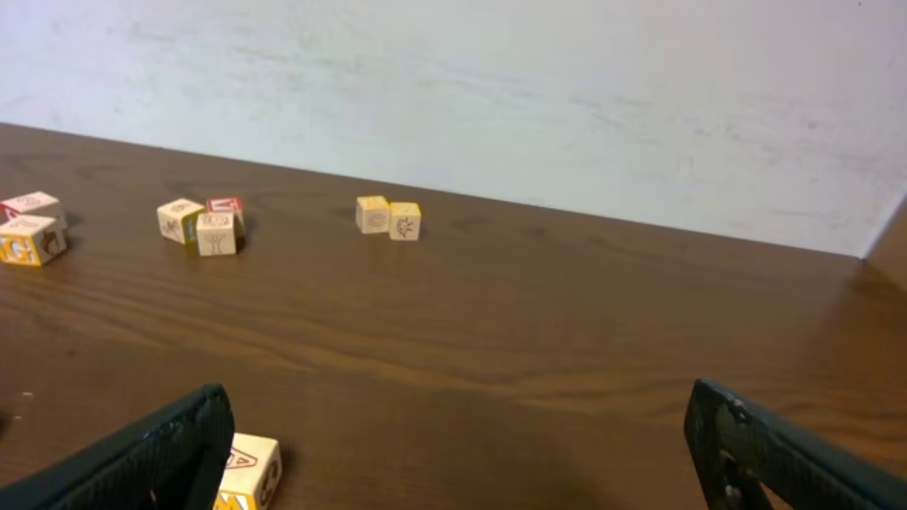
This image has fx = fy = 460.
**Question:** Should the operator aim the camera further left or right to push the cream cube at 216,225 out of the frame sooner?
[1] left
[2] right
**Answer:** 2

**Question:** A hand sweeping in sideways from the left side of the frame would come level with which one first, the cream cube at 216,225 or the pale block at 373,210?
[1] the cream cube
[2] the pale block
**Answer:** 1

